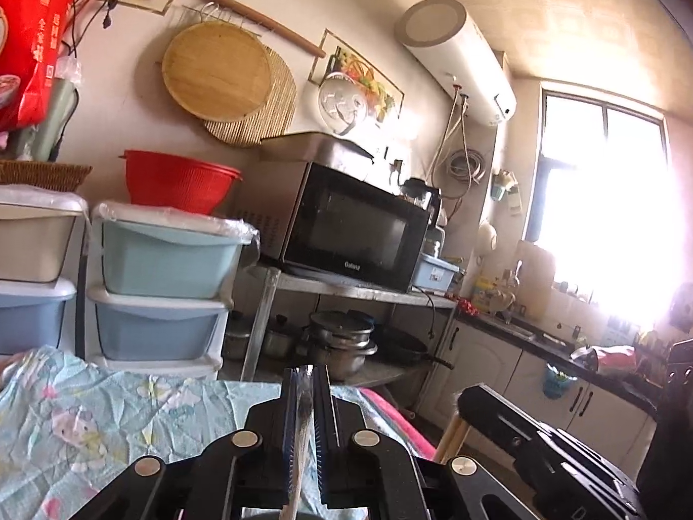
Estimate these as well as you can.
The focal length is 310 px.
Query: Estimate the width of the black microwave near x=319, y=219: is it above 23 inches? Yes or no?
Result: No.
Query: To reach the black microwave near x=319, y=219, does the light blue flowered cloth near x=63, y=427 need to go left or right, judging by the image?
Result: right
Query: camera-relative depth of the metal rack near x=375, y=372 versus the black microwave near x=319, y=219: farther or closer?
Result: farther
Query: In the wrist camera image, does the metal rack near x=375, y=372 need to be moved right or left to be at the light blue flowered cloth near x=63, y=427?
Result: left
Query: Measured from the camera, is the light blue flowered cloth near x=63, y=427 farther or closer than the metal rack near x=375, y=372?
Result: closer
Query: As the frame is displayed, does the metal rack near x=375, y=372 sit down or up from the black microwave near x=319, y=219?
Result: down
